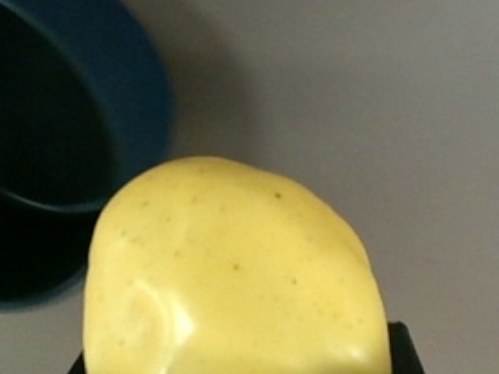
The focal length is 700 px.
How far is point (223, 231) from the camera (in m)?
0.12
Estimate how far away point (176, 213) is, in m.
0.12
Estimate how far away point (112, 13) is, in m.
0.35
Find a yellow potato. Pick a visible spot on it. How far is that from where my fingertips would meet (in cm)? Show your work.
Where the fingertips would meet: pixel (253, 353), depth ~ 16.4 cm
Yellow potato: pixel (236, 353), depth ~ 11.4 cm
Ahead = object depth - fingertip depth = 11.4 - 16.4 = -5.0 cm
Right of the fingertips ~ 0.1 cm
Down from the fingertips ~ -1.8 cm
Straight-line distance = sqrt(ahead**2 + right**2 + down**2) = sqrt((-5.0)**2 + 0.1**2 + (-1.8)**2) = 5.3 cm
